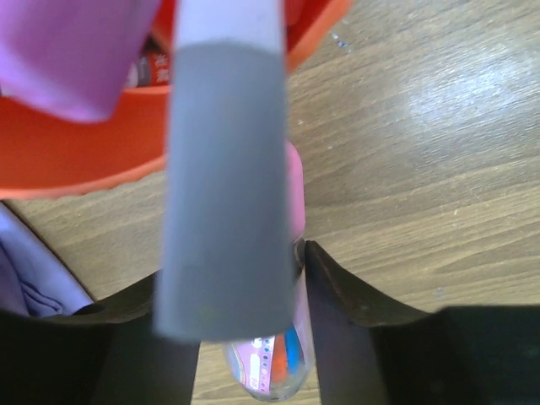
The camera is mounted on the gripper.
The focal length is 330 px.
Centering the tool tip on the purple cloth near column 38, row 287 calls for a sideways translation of 12.8 cm left.
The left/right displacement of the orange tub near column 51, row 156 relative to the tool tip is 3.6 cm left.
